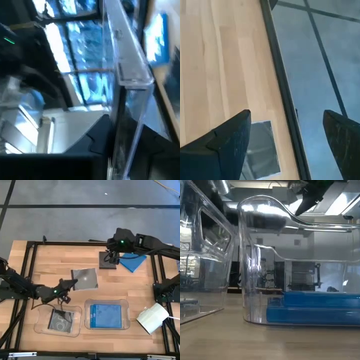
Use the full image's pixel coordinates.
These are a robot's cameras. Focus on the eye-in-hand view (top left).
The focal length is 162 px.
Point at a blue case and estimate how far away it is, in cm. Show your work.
Pixel: (157, 37)
Opposite edges: (155, 15), (159, 65)
Span in pixels = √((159 - 155)² + (65 - 15)²) = 50 px
Actual span ≈ 15.3 cm
Distance from the camera = focal length · actual span / span in pixels = 162 · 15.3 / 50 = 49.6 cm
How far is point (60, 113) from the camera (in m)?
3.859
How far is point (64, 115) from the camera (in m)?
3.843
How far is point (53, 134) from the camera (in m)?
3.684
